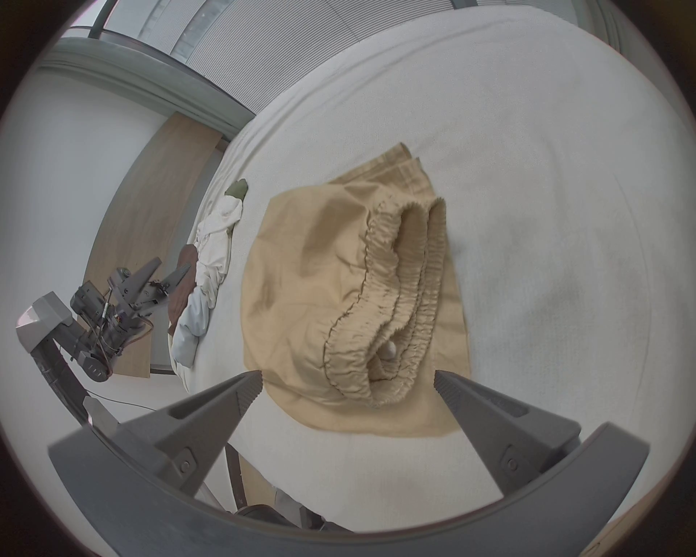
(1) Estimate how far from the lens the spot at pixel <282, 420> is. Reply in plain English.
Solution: Relative to the camera, the spot at pixel <282, 420> sits at a depth of 7.7in.
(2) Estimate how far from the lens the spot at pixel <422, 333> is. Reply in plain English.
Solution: Relative to the camera, the spot at pixel <422, 333> sits at a depth of 5.1in.
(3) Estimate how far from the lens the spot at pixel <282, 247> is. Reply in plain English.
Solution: Relative to the camera, the spot at pixel <282, 247> sits at a depth of 7.7in.
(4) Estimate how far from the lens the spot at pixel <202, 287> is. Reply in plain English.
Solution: Relative to the camera, the spot at pixel <202, 287> sits at a depth of 14.6in.
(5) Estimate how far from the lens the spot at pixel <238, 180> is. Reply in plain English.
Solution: Relative to the camera, the spot at pixel <238, 180> sits at a depth of 20.7in.
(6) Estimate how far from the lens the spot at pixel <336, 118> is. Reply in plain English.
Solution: Relative to the camera, the spot at pixel <336, 118> sits at a depth of 11.4in.
